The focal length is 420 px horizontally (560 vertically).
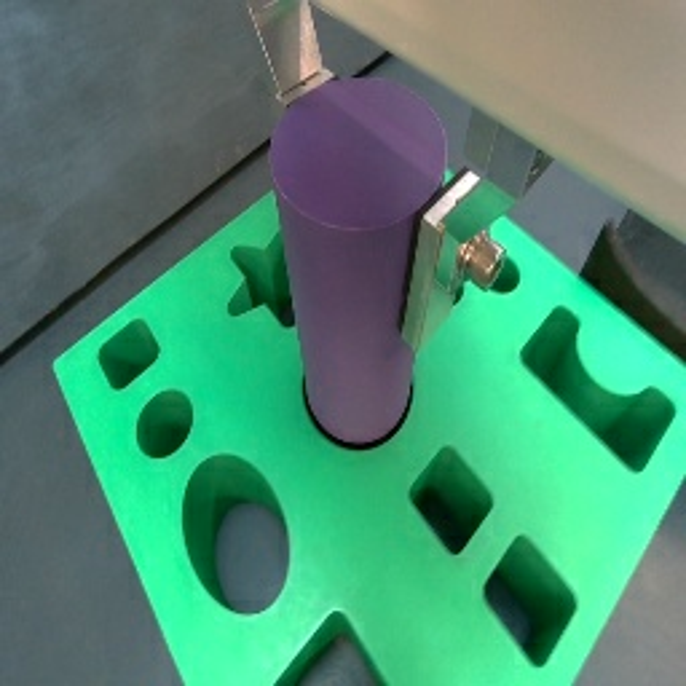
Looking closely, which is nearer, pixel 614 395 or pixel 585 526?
pixel 585 526

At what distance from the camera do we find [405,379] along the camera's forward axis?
16.5cm

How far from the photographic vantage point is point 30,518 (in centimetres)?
22.8

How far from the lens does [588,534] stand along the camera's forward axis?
0.545ft

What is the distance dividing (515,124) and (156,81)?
0.311 meters

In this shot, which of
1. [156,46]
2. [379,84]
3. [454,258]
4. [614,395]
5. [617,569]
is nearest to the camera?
[454,258]

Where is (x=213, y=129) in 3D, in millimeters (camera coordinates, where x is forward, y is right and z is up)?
(330, -96, 128)

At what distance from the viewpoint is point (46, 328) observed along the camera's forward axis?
0.931 ft

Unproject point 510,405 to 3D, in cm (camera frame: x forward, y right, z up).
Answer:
(19.2, 8.0, -2.1)

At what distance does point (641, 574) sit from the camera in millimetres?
204

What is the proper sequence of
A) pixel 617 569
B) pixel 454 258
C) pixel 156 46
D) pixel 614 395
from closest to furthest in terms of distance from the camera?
pixel 454 258
pixel 617 569
pixel 614 395
pixel 156 46

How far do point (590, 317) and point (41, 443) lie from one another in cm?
31.1

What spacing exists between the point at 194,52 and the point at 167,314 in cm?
18.5

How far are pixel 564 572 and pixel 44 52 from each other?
36.5cm

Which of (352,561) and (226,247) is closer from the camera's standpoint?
(352,561)

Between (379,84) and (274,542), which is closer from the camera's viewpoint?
(379,84)

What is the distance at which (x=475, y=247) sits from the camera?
4.35 inches

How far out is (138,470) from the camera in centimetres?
18.5

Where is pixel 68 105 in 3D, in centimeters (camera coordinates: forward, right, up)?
(28.0, -17.9, 12.1)

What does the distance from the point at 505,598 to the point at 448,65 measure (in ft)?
0.621

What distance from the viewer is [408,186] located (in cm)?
11.1

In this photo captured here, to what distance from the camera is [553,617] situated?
0.172 meters

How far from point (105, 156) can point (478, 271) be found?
0.283 meters
